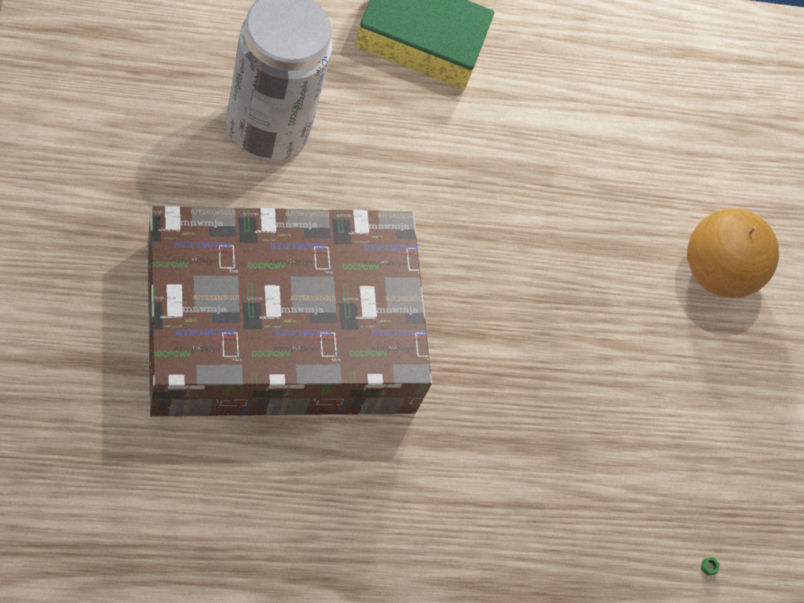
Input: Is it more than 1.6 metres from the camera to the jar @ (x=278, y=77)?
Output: no
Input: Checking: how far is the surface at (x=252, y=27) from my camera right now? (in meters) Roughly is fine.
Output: approximately 1.13 metres
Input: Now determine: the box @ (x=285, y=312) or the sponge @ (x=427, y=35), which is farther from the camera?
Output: the sponge
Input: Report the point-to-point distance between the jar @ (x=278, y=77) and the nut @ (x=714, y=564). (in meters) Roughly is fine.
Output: approximately 0.53 metres
